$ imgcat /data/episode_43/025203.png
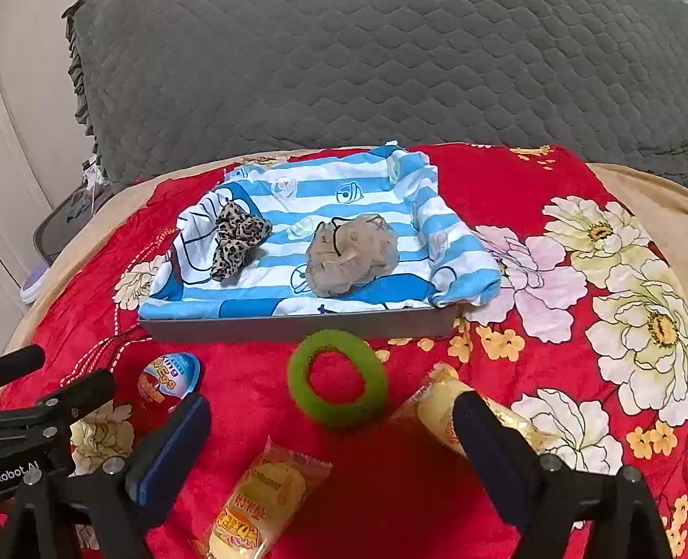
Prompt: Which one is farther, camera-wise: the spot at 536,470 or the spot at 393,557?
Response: spot at 393,557

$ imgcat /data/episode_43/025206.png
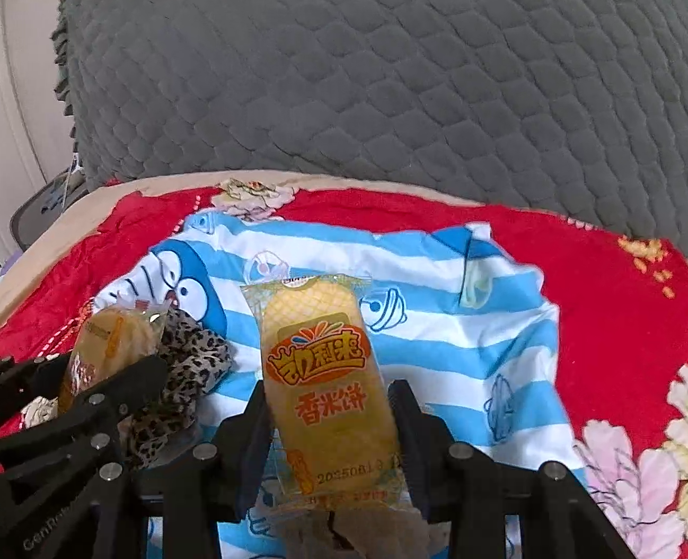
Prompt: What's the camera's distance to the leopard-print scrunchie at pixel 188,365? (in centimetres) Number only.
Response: 17.3

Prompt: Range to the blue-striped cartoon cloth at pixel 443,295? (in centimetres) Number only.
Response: 21.5

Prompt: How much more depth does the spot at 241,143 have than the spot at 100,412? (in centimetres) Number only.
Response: 35.4

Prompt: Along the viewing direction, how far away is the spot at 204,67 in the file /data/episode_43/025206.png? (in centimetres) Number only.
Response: 37.6

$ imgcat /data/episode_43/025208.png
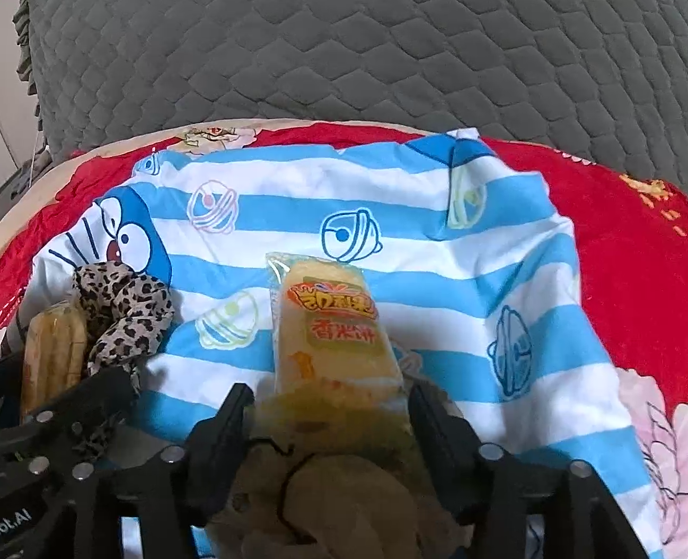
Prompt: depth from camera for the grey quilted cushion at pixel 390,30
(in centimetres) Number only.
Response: 28.9

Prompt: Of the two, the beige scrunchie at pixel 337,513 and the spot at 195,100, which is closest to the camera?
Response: beige scrunchie at pixel 337,513

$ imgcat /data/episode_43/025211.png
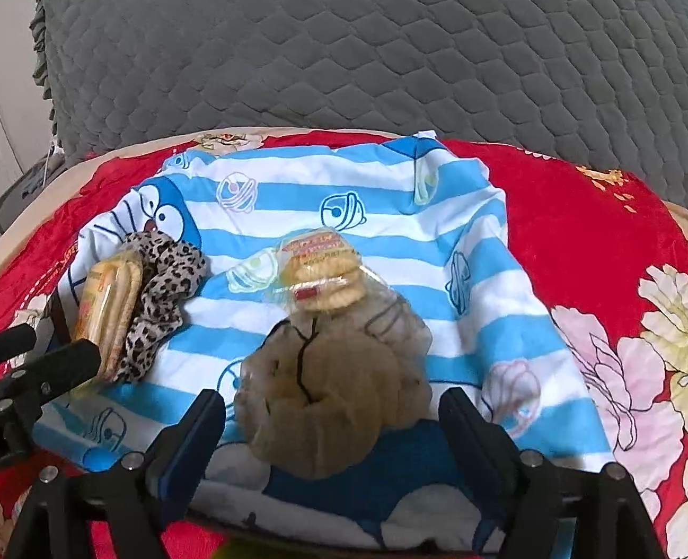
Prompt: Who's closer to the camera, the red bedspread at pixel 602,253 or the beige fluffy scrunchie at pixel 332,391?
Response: beige fluffy scrunchie

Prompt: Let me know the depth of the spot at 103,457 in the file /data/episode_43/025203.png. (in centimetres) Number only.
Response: 20.6

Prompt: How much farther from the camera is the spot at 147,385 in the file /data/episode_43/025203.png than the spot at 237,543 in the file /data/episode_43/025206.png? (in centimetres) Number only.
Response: 10.3

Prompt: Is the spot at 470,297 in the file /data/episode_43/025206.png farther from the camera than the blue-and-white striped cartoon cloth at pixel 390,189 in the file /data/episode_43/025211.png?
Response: no

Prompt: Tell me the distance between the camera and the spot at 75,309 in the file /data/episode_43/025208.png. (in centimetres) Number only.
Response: 11.6

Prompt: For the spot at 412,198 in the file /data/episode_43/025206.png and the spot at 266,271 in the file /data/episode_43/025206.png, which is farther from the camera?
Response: spot at 412,198 in the file /data/episode_43/025206.png

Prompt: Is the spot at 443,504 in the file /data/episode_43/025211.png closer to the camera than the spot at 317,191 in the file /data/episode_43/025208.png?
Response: yes

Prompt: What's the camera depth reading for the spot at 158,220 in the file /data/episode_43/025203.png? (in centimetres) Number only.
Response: 47.3

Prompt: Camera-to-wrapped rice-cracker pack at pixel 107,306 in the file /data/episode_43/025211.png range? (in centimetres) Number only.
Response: 14.9

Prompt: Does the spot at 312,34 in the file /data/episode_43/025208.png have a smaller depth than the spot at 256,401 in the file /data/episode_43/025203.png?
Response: no

